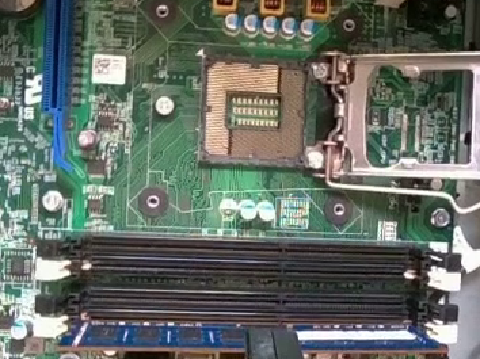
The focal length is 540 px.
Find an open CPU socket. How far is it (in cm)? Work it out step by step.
Position in the image: (258, 111)
Edge pixels: (202, 110), (304, 114)
Span in pixels = sqrt((304 - 202)^2 + (114 - 110)^2) = 102 px
Real span: about 4.0 cm
Distance = focal length * real span / span in pixels = 540 * 4.0 / 102 = 21.2 cm
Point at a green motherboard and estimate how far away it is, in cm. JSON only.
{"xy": [138, 134], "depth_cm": 21.1}
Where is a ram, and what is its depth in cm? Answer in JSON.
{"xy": [152, 335], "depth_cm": 19.6}
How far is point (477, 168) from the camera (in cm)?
19.7
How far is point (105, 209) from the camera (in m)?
0.211
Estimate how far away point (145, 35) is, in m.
0.210
